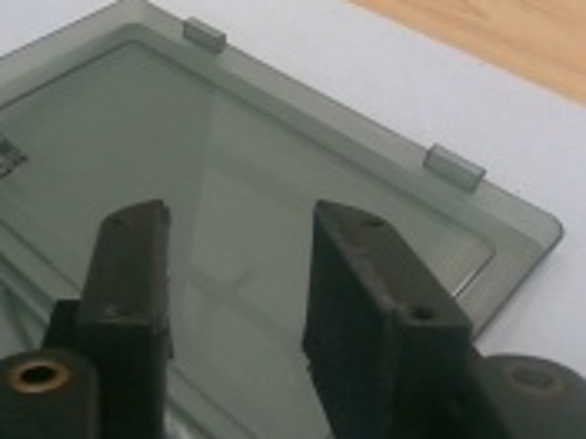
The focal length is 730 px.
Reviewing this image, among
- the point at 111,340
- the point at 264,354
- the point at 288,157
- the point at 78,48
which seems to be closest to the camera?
the point at 111,340

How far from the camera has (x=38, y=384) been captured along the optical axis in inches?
2.70

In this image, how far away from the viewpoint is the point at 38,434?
0.060 metres

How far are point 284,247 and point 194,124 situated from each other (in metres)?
0.068

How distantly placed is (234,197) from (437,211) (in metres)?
0.070

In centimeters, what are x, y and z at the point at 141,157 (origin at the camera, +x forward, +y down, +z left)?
(27.1, -2.3, 5.8)

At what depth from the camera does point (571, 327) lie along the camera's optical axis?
0.235 metres

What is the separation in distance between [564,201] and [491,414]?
0.211 m

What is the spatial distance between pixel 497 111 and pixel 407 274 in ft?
0.723

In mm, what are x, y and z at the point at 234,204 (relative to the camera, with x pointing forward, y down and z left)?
(259, -5, 22)

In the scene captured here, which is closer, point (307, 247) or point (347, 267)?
point (347, 267)

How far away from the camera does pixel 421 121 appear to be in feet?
0.947

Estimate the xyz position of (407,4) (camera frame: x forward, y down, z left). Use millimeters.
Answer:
(367, -105, -54)

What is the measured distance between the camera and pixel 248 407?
212mm

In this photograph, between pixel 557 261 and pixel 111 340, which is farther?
pixel 557 261

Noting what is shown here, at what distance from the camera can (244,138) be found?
280 millimetres

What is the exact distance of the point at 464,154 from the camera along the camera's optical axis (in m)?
0.279

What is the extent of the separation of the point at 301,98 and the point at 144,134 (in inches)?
2.53

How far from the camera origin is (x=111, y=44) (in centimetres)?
31.2

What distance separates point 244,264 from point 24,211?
84 mm

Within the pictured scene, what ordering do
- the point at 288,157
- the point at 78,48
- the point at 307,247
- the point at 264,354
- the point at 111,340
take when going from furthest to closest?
the point at 78,48 > the point at 288,157 > the point at 307,247 > the point at 264,354 > the point at 111,340

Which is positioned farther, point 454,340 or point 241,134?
point 241,134

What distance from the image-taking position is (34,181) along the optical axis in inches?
10.33
